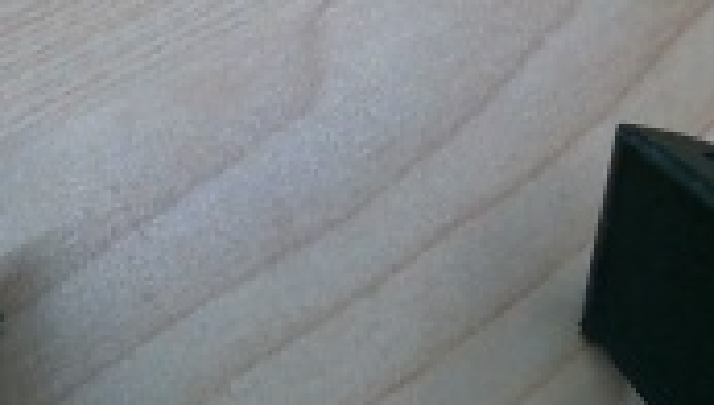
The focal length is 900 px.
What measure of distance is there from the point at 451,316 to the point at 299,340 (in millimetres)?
18

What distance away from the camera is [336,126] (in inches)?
4.58

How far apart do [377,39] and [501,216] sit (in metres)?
0.03

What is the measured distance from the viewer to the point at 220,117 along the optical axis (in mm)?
115

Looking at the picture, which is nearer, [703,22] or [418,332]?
[418,332]

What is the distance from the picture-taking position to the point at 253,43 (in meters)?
0.12

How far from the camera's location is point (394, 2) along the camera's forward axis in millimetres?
126

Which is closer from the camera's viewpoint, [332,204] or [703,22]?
[332,204]

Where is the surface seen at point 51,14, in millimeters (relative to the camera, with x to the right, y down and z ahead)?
(-41, -26, 118)

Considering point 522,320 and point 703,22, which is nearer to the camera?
point 522,320

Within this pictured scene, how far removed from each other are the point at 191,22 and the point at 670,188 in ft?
0.21

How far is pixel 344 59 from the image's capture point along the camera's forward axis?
12.1 centimetres

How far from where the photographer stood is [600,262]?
0.10m

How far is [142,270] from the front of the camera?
104mm

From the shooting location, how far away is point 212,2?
0.12 meters

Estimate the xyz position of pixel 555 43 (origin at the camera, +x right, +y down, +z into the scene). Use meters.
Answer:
(0.026, -0.022, 0.127)

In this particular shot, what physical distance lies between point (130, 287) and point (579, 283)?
54 mm

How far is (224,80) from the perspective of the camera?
4.61 inches

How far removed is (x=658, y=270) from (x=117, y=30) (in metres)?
0.07

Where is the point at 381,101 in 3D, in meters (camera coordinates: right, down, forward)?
(0.003, -0.013, 0.119)
